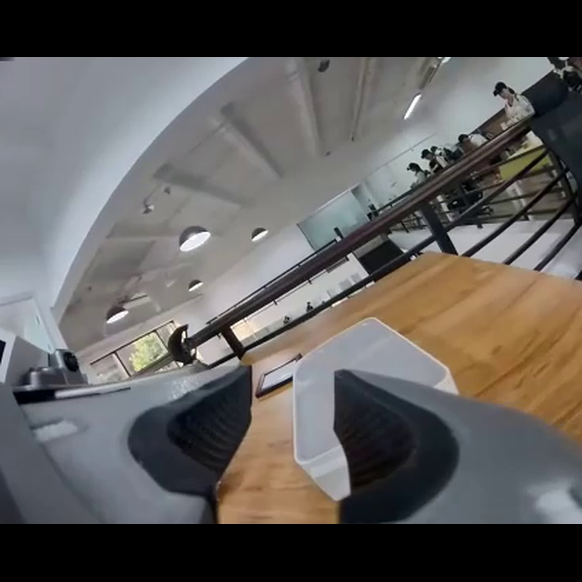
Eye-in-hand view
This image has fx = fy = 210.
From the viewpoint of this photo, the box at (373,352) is 33.4 centimeters away.
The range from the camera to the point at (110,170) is 119.8 centimeters.
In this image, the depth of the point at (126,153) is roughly 113.6 centimeters.
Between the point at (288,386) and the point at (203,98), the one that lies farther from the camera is the point at (203,98).
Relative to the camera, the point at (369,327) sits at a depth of 41.2 centimeters.
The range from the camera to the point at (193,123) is 111.1 centimeters.
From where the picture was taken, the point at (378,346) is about 33.8 centimeters away.
